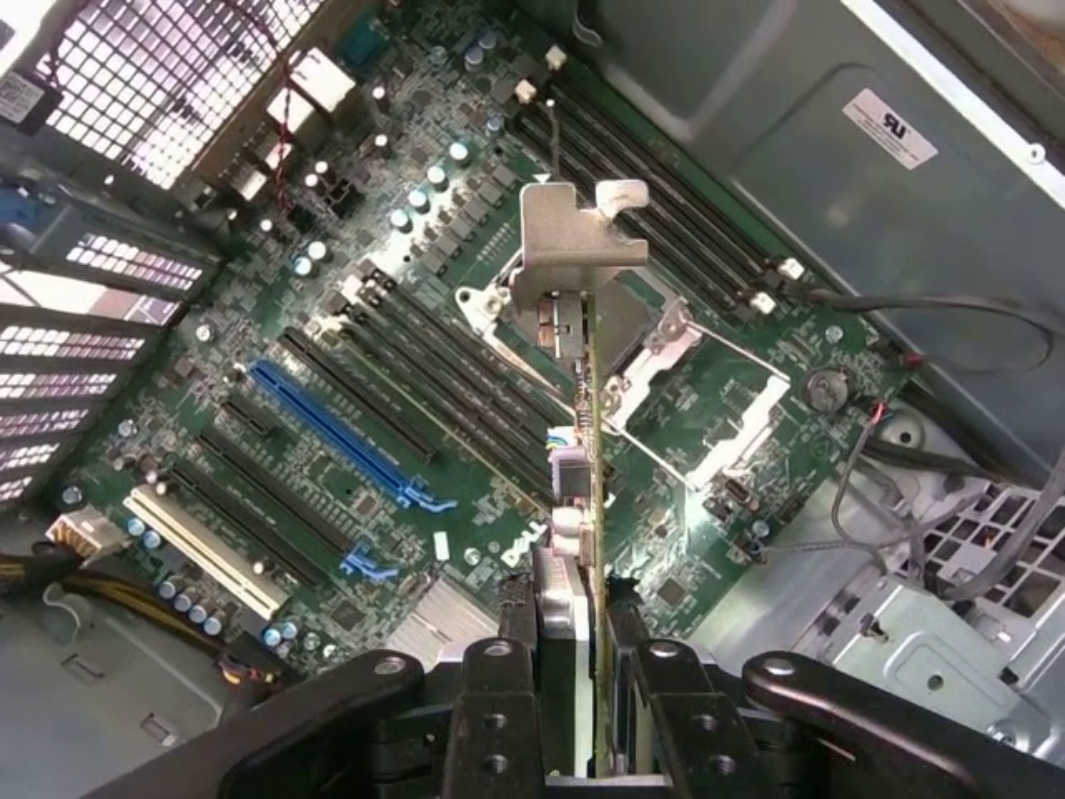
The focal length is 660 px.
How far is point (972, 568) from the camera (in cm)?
29.1
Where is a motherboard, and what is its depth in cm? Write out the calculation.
Pixel: (320, 470)
Edge pixels: (231, 219), (718, 598)
Size in pixels = √((718 - 231)² + (598 - 219)²) = 617 px
Actual size ≈ 29.5 cm
Depth = focal length × actual size / size in pixels = 660 × 29.5 / 617 = 31.6 cm
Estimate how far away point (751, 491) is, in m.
0.316
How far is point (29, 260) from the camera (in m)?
0.201
